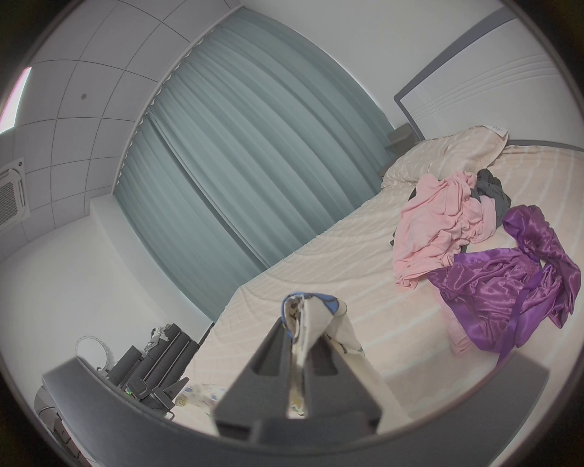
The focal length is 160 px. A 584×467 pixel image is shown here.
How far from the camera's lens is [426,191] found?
34.1 cm

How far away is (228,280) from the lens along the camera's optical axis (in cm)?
175.7

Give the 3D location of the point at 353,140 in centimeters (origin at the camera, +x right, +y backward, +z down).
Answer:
(53.4, -116.2, -79.4)

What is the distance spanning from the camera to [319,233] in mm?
1394

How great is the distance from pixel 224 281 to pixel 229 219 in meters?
0.789

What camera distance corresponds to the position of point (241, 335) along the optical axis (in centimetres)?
65.0

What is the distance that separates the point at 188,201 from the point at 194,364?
4.933 feet

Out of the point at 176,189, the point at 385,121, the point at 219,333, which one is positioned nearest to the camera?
the point at 219,333

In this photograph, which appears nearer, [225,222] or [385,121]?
[385,121]

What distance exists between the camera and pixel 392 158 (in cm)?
118.1

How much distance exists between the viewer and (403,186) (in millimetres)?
701

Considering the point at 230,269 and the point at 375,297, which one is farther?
the point at 230,269

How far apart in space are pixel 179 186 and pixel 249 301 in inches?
57.29

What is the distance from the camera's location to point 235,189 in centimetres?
138.7

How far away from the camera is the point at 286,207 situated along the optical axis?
137.2 centimetres

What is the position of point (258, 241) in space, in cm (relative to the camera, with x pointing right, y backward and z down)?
(-31.7, -152.4, 7.0)

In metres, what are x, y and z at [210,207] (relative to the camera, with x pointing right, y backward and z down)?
(-0.824, -1.488, -0.275)

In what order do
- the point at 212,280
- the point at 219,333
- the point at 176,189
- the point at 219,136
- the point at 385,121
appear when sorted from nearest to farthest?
the point at 219,333
the point at 385,121
the point at 219,136
the point at 176,189
the point at 212,280

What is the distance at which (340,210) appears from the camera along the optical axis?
51.23 inches

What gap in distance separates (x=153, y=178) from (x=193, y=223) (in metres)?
0.848

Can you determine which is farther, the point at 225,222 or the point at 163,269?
the point at 163,269

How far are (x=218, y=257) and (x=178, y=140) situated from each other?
4.521 ft

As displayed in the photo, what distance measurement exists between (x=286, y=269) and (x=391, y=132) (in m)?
1.385
